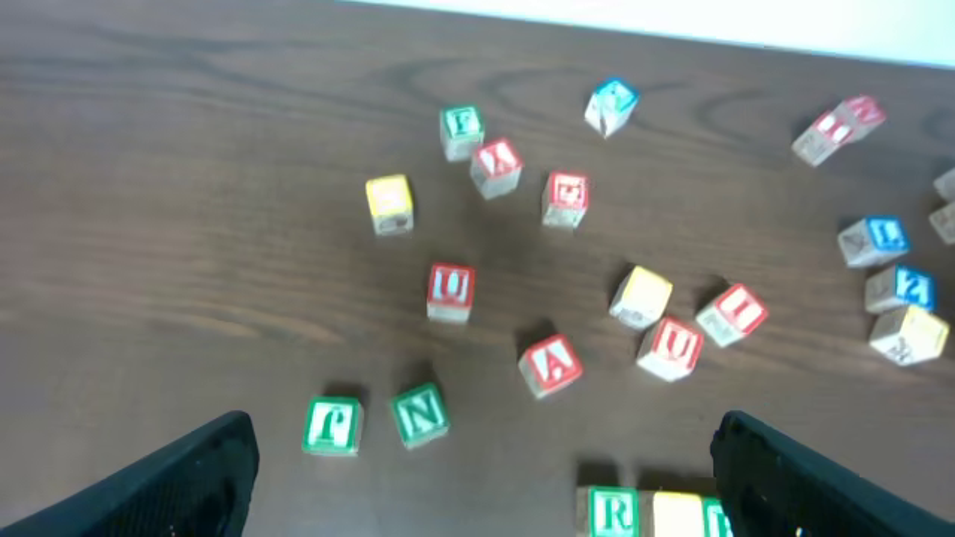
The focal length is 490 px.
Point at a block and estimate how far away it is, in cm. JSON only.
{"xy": [910, 333], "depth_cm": 35.2}
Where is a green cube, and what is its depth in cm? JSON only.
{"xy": [420, 410], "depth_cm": 29.8}
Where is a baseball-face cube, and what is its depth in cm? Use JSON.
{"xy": [734, 313], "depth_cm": 34.5}
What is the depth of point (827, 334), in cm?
37.9
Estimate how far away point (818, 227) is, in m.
0.421
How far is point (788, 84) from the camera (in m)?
0.490
